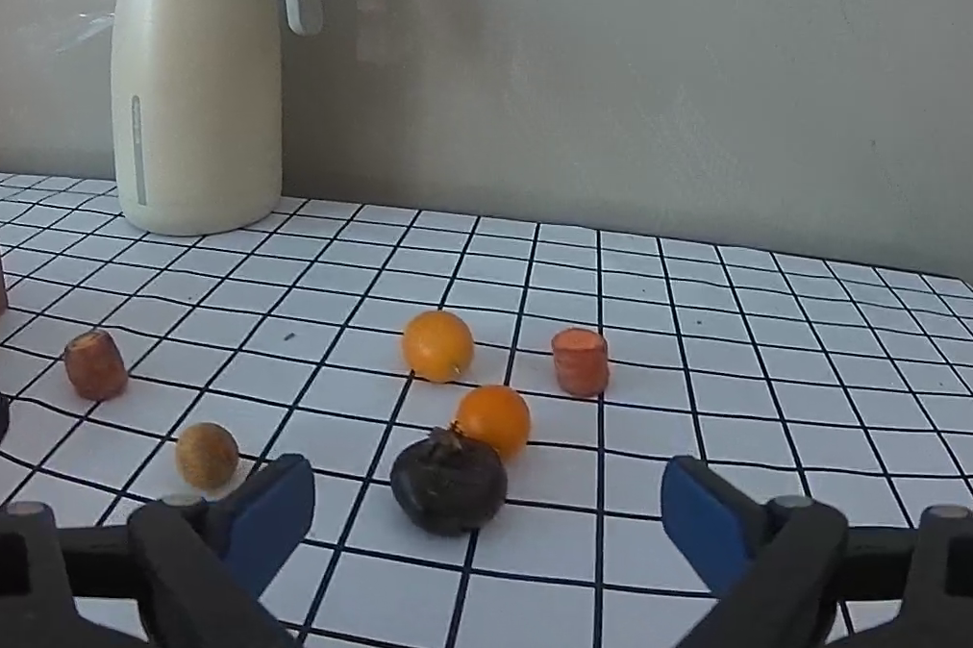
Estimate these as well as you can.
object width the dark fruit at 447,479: 40 mm.
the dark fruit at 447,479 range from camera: 252 mm.
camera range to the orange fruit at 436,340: 338 mm.
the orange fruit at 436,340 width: 34 mm.
